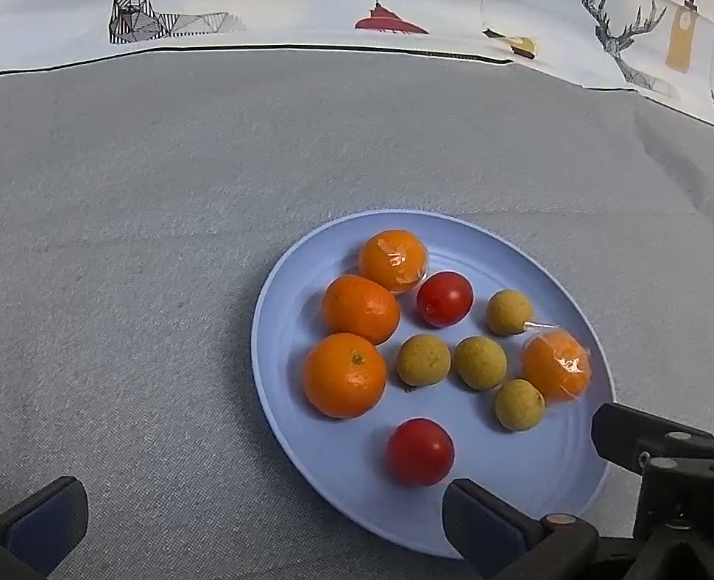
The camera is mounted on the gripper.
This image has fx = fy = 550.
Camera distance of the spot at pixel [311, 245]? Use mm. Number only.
293
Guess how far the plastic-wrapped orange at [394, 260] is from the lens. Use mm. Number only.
292
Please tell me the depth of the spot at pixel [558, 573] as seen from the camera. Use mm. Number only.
74
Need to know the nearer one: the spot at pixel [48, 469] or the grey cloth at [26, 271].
spot at pixel [48, 469]
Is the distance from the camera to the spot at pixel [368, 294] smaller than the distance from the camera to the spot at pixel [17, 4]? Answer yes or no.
yes
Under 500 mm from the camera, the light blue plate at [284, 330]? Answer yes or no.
yes
